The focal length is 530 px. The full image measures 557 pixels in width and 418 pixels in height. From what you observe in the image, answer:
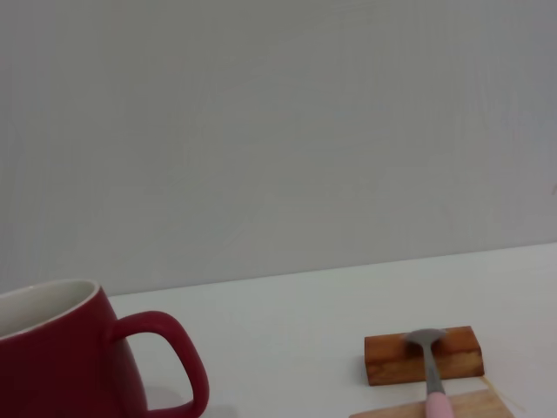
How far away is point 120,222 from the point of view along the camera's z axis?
0.508 metres

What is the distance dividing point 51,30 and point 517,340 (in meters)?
0.438

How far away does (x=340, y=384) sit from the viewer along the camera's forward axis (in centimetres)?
30.1

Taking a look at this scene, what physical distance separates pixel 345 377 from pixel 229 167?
0.235 meters

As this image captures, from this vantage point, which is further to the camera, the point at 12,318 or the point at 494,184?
the point at 494,184

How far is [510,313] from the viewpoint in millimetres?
349

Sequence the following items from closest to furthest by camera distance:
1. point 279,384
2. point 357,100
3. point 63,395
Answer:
point 63,395
point 279,384
point 357,100

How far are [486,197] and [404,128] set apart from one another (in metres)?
0.094

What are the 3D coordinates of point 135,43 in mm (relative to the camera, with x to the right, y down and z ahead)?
(-128, -144, 457)

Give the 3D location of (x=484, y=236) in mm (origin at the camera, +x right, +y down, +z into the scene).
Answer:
(177, 23, 469)

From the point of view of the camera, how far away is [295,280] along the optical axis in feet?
1.582

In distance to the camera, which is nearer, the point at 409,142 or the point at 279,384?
the point at 279,384

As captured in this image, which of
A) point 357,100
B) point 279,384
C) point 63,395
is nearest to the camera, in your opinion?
point 63,395

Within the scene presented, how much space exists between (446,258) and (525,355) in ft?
0.587

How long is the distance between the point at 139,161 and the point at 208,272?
124 mm

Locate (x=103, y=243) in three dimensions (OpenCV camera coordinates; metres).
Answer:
(-0.177, 0.032, 0.517)

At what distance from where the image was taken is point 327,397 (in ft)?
0.953

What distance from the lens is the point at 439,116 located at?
446 mm

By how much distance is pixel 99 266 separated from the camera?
0.525 m

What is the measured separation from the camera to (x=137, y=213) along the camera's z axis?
504 millimetres

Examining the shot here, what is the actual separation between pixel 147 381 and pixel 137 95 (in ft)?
0.820

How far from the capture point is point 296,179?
476 millimetres

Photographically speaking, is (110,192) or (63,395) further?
(110,192)
